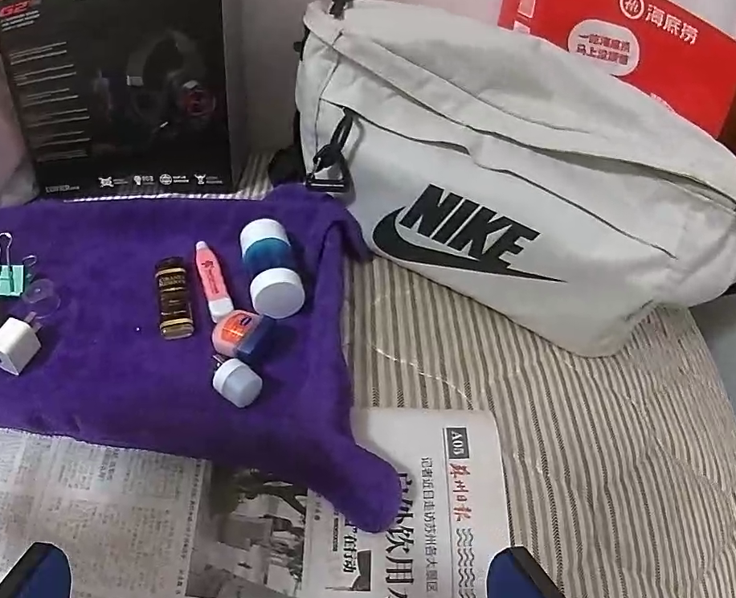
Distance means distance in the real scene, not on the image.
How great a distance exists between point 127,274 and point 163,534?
21.7 cm

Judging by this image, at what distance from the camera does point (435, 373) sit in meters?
0.34

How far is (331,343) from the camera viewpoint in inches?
11.61

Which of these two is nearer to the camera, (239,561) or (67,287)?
(239,561)

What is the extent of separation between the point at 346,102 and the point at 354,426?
22.6 centimetres

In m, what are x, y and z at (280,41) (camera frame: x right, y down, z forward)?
(-0.074, -0.267, 0.451)

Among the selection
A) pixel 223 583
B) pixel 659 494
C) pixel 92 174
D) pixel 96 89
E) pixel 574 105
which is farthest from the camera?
pixel 92 174

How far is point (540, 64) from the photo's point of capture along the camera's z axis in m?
0.33

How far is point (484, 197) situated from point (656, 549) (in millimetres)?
260

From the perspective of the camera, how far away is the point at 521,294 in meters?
0.35

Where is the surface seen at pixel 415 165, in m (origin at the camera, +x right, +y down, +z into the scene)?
(0.035, -0.094, 0.339)

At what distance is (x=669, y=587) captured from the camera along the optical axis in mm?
241

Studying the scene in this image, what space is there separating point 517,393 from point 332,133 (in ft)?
0.74

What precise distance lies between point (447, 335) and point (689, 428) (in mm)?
224

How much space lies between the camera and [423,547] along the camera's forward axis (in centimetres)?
24.0

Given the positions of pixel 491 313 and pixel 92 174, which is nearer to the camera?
pixel 491 313

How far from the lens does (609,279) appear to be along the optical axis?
312 mm

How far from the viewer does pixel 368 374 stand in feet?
1.07

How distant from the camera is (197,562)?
0.22 m

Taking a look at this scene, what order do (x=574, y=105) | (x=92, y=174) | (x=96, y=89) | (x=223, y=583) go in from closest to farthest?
(x=223, y=583)
(x=574, y=105)
(x=96, y=89)
(x=92, y=174)

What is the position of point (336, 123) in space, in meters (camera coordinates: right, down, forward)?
(-0.019, -0.130, 0.350)

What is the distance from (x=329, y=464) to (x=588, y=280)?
21.4 centimetres
